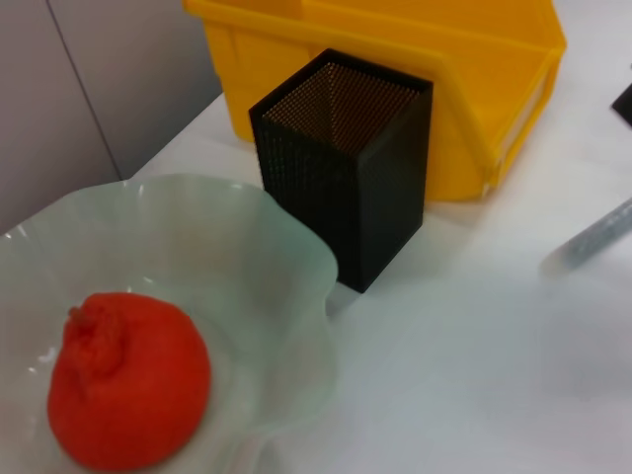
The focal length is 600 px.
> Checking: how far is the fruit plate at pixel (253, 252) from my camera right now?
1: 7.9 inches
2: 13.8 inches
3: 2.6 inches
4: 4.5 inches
2
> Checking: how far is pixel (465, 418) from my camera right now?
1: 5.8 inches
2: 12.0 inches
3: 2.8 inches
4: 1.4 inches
2
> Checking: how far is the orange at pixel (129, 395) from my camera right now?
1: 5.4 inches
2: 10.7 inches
2
